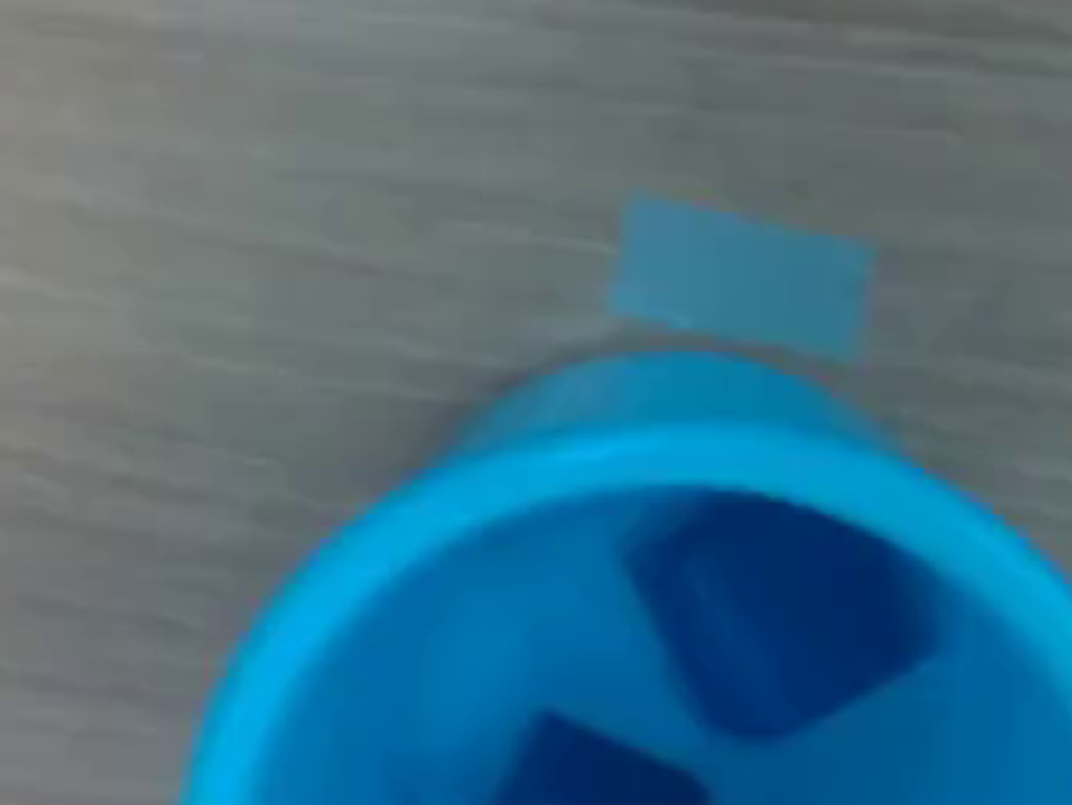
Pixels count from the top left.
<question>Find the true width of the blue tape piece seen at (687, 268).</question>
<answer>Approx. 16 mm</answer>
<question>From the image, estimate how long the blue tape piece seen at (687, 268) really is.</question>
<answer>Approx. 33 mm</answer>
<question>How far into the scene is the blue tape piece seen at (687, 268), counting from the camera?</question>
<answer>Approx. 240 mm</answer>
